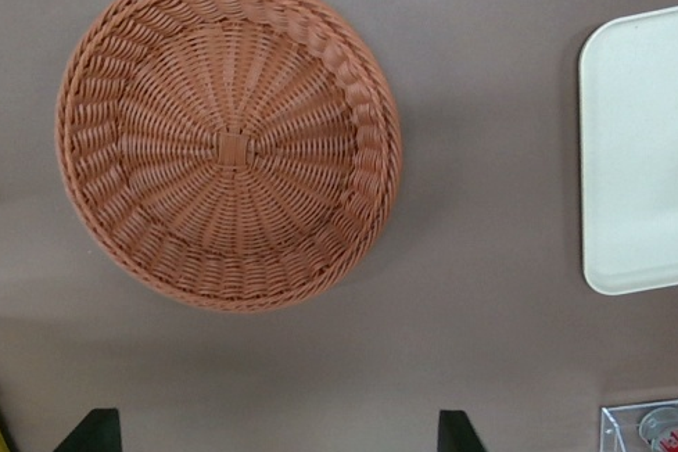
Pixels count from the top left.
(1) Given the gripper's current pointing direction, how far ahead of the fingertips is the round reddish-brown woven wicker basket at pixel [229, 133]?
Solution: About 0.346 metres.
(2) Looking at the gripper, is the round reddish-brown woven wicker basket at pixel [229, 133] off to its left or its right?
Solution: Left.
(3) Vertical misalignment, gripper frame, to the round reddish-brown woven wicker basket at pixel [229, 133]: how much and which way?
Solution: Up by 0.098 metres.
